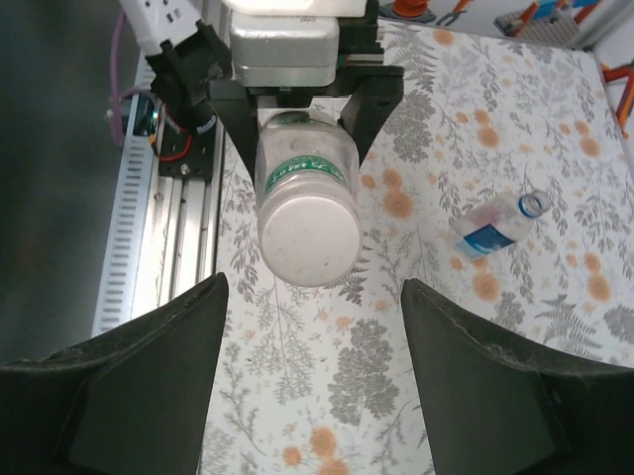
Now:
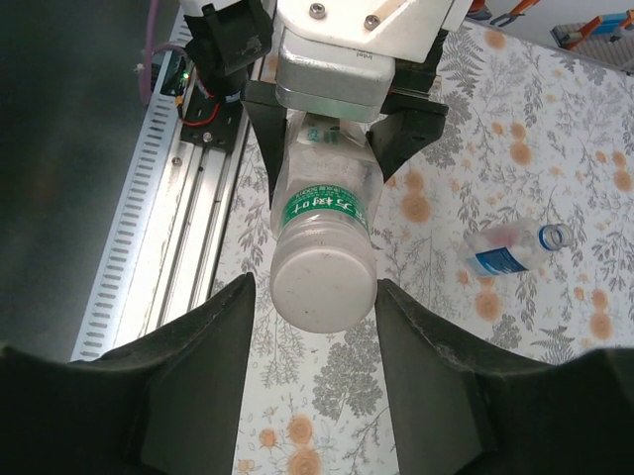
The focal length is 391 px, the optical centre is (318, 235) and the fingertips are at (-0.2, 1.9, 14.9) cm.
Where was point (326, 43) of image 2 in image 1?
[271, 15]
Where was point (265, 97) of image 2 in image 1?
[230, 92]
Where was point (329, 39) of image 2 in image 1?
[272, 11]
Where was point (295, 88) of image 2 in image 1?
[252, 64]
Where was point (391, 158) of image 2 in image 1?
[363, 132]
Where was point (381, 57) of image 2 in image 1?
[324, 18]
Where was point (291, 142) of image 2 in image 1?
[262, 130]
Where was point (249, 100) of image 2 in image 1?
[215, 98]
